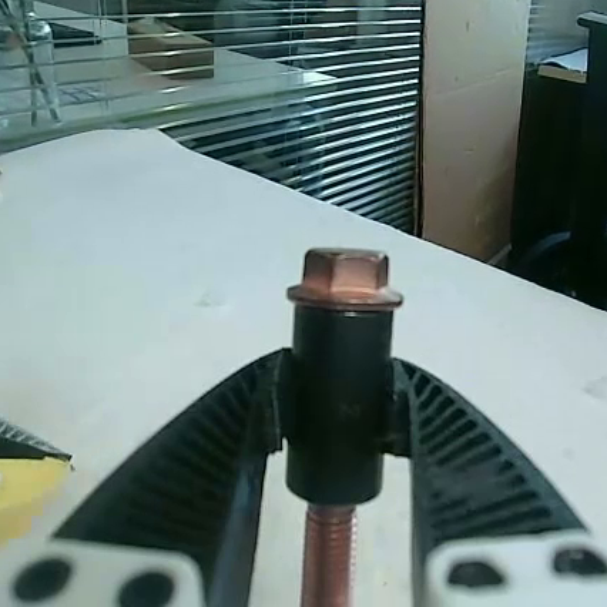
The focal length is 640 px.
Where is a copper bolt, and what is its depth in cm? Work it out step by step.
Location: (329, 527)
Edges: (303, 555), (353, 557)
Span in the image = sqrt((353 - 303)**2 + (557 - 555)**2) = 50 px
Real span ~ 1.0 cm
Depth = focal length * real span / span in the image = 640 * 1.0 / 50 = 12.8 cm
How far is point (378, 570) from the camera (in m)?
0.281
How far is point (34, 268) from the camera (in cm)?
50.1
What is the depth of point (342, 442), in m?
0.127
